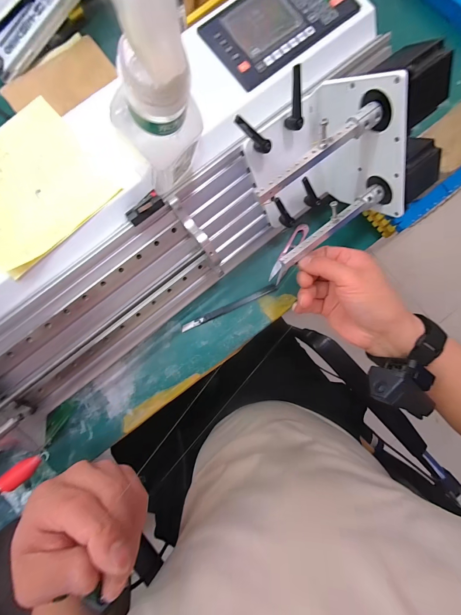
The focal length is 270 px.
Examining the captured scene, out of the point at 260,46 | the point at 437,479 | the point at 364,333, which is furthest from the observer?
the point at 437,479

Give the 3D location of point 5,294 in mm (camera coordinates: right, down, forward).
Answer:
(-236, -14, 283)

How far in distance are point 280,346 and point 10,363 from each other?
543 mm

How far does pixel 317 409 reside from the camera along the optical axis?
677 millimetres

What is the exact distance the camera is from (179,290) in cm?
36.1

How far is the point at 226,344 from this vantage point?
0.41m

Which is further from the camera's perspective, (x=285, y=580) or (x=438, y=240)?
(x=438, y=240)

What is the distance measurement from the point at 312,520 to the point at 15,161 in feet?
1.51

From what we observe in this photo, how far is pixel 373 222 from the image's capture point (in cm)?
42.7

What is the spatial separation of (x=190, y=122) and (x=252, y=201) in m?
0.15

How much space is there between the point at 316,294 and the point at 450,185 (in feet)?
0.93

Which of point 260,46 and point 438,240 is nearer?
point 260,46

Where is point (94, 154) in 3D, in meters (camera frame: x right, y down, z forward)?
(-0.155, -0.174, 0.309)

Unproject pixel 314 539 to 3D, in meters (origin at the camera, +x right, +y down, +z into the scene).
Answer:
(0.070, 0.191, 0.223)

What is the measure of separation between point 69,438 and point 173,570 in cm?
24.0

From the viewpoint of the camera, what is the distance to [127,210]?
0.30 meters

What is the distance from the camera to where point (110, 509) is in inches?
6.74

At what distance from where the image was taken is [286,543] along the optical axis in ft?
0.74

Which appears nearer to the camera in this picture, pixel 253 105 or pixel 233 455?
pixel 253 105

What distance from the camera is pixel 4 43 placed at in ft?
1.55

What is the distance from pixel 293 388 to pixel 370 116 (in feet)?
1.95

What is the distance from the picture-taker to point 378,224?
1.372ft

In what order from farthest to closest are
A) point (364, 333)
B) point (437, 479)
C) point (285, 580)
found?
point (437, 479), point (364, 333), point (285, 580)
